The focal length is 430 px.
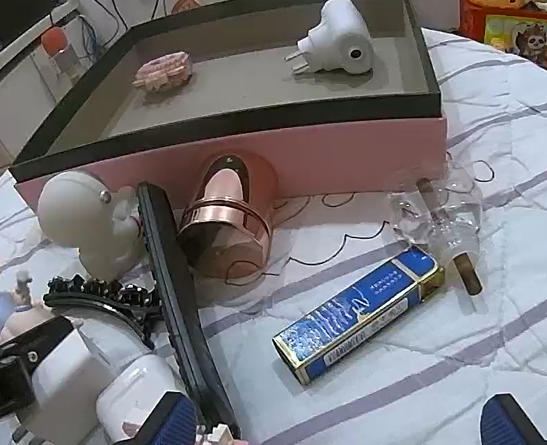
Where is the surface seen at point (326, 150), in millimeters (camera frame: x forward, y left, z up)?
(223, -27, 38)

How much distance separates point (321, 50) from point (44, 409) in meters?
0.30

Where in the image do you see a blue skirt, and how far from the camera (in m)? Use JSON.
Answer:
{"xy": [2, 308], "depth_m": 0.209}

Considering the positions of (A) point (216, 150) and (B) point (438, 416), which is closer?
(B) point (438, 416)

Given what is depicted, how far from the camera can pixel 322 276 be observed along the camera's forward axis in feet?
0.67

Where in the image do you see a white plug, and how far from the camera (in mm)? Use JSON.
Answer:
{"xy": [336, 40], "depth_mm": 305}

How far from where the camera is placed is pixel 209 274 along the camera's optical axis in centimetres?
22.5

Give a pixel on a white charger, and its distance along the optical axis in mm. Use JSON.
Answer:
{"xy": [65, 395], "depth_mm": 167}

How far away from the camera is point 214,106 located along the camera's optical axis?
0.34 meters

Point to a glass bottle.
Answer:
(441, 221)

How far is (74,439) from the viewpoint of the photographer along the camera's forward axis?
174 millimetres

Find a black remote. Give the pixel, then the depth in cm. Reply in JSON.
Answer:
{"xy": [179, 290], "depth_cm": 17.5}

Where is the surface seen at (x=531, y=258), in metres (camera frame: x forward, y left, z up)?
(0.181, -0.124, -0.014)

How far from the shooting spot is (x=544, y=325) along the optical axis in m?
0.16

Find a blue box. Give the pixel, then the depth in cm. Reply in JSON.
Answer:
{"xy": [358, 317], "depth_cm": 17.1}

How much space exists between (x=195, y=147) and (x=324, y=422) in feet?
0.51

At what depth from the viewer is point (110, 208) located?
0.741 feet

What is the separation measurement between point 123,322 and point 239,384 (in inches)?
3.17

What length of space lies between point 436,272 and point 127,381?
0.15m

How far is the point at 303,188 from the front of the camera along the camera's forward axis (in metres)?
0.24

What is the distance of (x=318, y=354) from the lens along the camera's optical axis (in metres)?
0.16

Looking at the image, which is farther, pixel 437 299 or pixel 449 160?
pixel 449 160

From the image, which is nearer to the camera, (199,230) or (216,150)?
(199,230)
